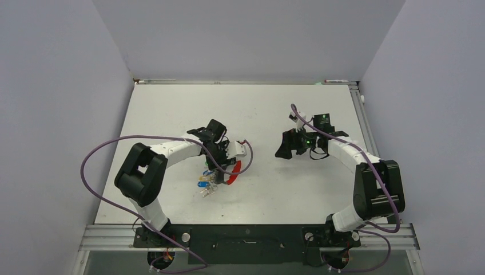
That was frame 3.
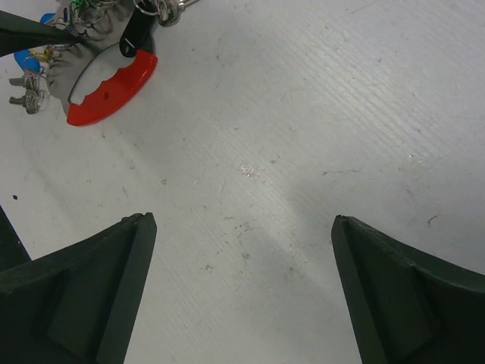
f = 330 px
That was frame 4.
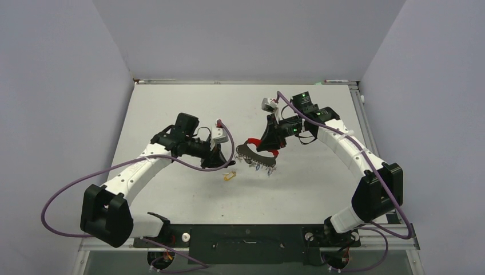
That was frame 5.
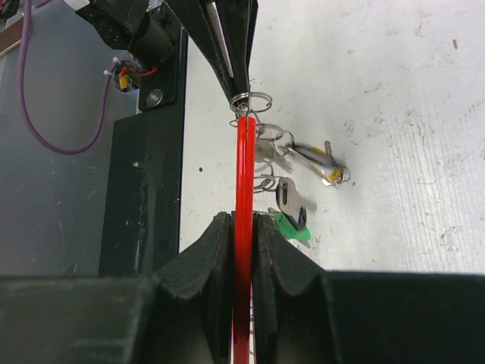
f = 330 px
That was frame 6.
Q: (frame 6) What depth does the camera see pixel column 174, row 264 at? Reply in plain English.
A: The estimated depth of pixel column 174, row 264 from the camera is 8.9cm.
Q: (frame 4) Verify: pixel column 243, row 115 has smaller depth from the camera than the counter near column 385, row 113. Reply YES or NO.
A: NO
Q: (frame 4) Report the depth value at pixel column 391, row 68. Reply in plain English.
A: The photo places pixel column 391, row 68 at a depth of 18.9cm.
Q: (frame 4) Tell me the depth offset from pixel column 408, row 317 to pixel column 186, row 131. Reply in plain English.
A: Depth-wise, pixel column 186, row 131 exceeds pixel column 408, row 317 by 17.6cm.
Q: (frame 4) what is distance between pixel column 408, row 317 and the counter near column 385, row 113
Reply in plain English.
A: Pixel column 408, row 317 and the counter near column 385, row 113 are 13.9cm apart.
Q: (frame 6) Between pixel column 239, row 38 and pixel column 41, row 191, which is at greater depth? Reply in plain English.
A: Looking at pixel column 239, row 38 and pixel column 41, row 191, the one further back is pixel column 41, row 191.
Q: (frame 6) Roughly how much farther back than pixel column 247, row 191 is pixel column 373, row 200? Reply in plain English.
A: Measured from the camera, pixel column 373, row 200 sits behind pixel column 247, row 191 by 22.0cm.
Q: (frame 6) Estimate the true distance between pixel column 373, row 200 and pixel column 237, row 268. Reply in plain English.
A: From pixel column 373, row 200 to pixel column 237, row 268 it is 26.4cm.
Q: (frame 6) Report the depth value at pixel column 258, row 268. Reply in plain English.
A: Pixel column 258, row 268 is at a depth of 10.1cm.
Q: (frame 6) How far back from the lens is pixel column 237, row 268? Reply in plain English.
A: The depth of pixel column 237, row 268 is 11.2cm.
